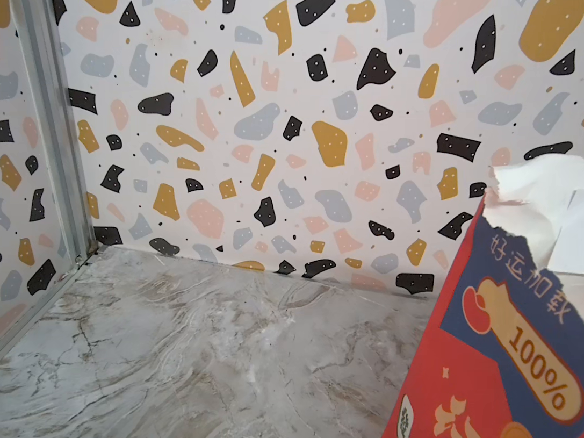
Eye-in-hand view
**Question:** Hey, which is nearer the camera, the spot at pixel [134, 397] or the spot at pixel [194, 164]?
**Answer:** the spot at pixel [134, 397]

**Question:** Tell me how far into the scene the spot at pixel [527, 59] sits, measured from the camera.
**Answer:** around 43.6 cm

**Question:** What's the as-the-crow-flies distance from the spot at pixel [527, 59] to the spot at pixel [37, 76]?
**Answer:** around 56.4 cm

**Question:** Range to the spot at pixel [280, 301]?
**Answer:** around 47.4 cm

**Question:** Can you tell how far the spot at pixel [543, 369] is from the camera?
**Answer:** around 12.6 cm

